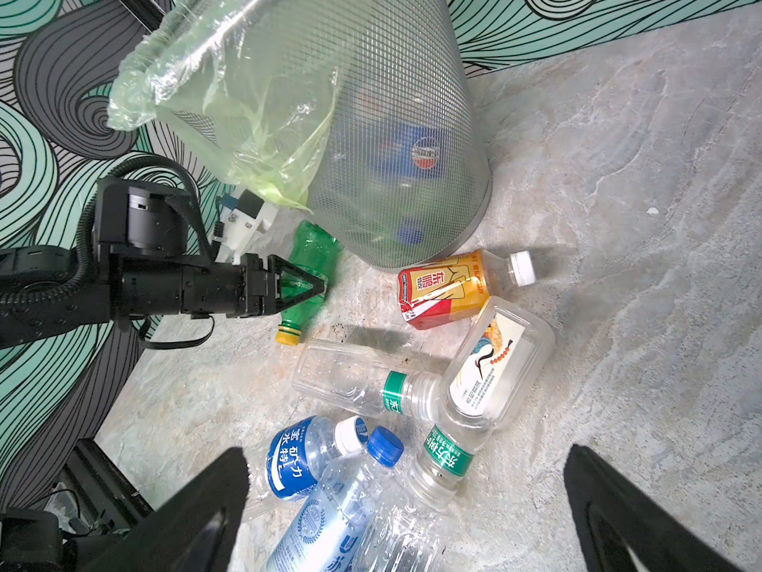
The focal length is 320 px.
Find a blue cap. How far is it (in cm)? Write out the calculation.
Position in the image: (384, 445)
Edges: (370, 436), (399, 457)
Size in pixels = √((399 - 370)² + (457 - 436)²) = 36 px
Real size ≈ 3.1 cm
Distance = focal length · real size / size in pixels = 320 · 3.1 / 36 = 27.6 cm
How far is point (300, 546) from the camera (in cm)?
26.4
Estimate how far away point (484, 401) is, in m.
0.244
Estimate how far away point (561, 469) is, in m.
0.253
